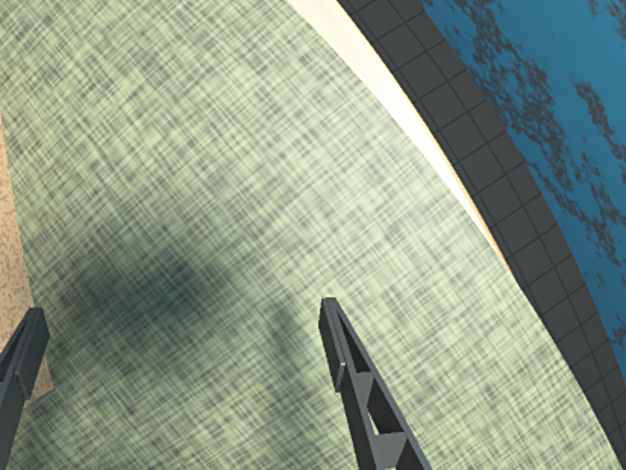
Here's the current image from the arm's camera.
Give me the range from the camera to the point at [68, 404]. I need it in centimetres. 20.5 cm
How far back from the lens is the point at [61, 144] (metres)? 0.198 m
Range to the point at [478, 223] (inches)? 7.8 in
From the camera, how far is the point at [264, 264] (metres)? 0.199 m
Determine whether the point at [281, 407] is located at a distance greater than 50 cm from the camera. no
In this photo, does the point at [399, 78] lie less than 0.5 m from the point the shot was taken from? no
